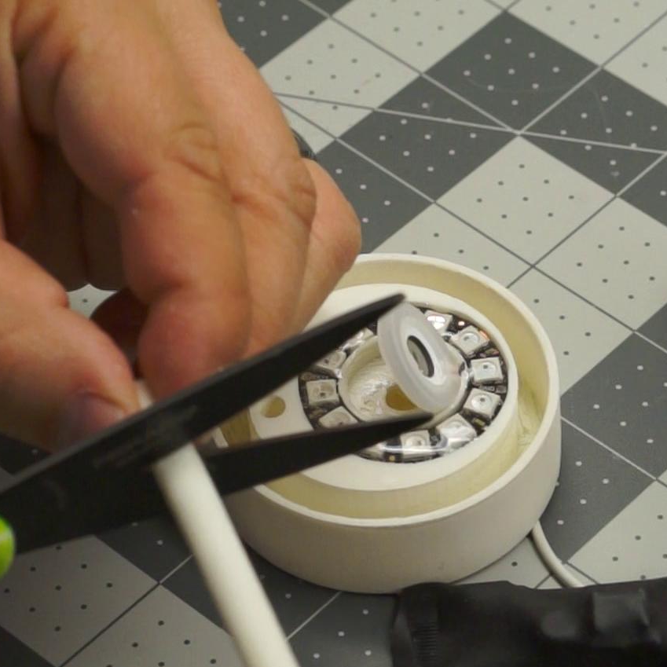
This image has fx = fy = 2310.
(1) Estimate depth: the white cable near (265, 650). Roughly is fine.
Solution: 33 centimeters.
(2) Ranking the black electrical tape wrap near (593, 627) and the black scissor blade near (225, 476) by distance from the camera, which comes out farther?
Solution: The black electrical tape wrap.
(3) The white cable near (265, 650) to the black scissor blade near (225, 476), how far? Roughly is fine.
Solution: 3 centimeters.
